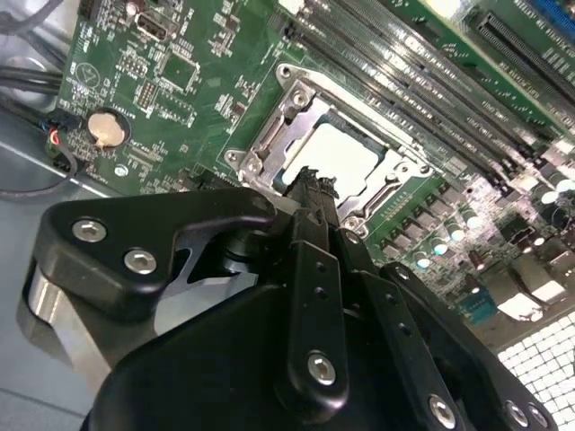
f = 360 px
Estimate the distance from the camera to the surface at (x=497, y=194).
A: 0.21 metres B: 0.12 metres
=> A
What's the distance between the surface at (x=508, y=260) and the surface at (x=403, y=106)?
A: 0.13 metres B: 0.25 metres
=> A
Which of these is closer to the viewer: the surface at (x=172, y=19) or the surface at (x=355, y=317)?
A: the surface at (x=355, y=317) B: the surface at (x=172, y=19)
=> A
is the surface at (x=399, y=196) nearer to camera compared to the surface at (x=403, y=106)
A: Yes B: No
=> B
